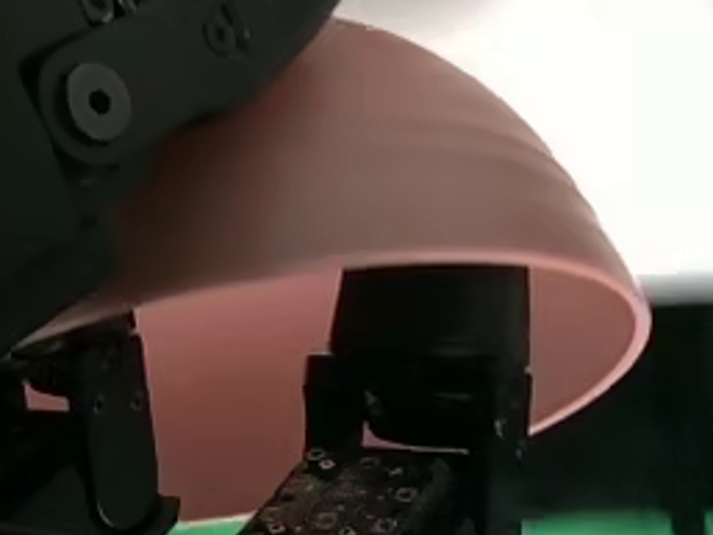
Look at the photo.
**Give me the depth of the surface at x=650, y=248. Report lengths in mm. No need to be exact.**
452 millimetres

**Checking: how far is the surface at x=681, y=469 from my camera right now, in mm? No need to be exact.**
871 millimetres

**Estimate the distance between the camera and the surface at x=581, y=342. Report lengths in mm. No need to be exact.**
191 millimetres

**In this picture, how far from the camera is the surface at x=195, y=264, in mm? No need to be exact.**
115 millimetres

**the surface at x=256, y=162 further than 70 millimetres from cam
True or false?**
True

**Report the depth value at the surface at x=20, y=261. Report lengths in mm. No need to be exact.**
92 millimetres

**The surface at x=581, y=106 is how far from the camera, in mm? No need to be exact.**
312 millimetres

